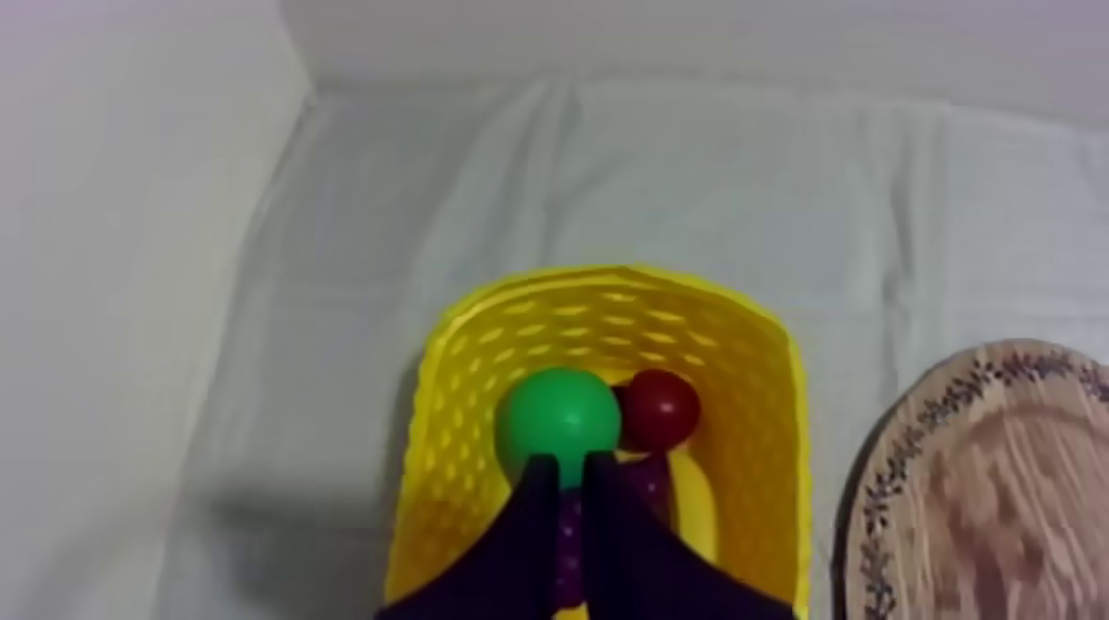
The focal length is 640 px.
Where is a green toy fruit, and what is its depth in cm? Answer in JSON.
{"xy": [560, 409], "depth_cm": 34.5}
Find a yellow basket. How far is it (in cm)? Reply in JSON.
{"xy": [614, 322], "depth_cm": 35.7}
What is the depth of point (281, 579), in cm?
37.0
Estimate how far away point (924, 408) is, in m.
0.379
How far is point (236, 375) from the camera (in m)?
0.435
